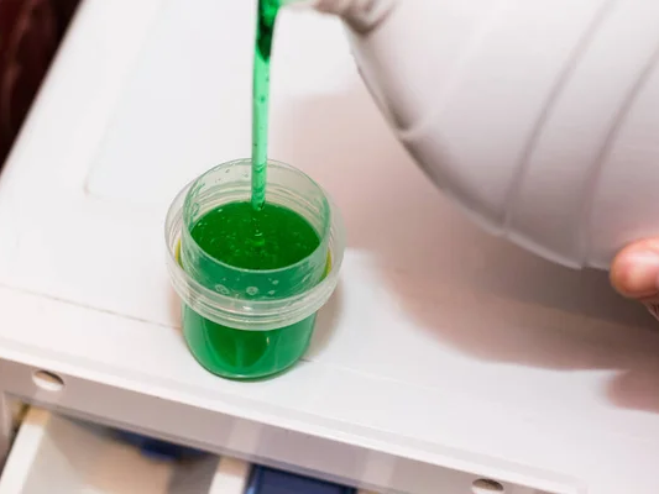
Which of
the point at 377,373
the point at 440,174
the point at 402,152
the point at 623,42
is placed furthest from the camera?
the point at 402,152

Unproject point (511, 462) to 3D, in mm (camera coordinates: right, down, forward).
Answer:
(97, 115, 431)

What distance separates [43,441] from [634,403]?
1.12 feet

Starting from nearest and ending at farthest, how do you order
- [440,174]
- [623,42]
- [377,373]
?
[623,42]
[440,174]
[377,373]

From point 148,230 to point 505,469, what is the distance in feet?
0.81

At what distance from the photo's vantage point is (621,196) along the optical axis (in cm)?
36

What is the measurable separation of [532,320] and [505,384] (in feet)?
0.16

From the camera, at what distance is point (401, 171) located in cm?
53

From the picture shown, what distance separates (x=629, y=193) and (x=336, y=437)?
0.19 meters

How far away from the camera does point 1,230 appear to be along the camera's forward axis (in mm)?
472

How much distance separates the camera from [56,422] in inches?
19.0

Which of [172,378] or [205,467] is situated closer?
[172,378]

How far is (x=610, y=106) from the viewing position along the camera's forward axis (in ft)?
1.10

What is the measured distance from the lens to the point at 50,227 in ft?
1.56

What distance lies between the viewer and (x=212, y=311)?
1.34ft

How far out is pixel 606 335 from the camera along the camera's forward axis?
486 mm

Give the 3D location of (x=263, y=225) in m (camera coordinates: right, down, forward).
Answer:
(-0.04, -0.01, 0.44)

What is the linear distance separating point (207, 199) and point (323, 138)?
0.12 meters

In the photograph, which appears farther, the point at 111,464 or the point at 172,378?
the point at 111,464

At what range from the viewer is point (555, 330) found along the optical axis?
1.59 feet

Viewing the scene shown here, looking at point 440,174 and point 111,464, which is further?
point 111,464

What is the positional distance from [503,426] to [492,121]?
180mm

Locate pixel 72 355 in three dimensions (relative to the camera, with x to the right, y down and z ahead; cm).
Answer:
(-14, 6, 44)
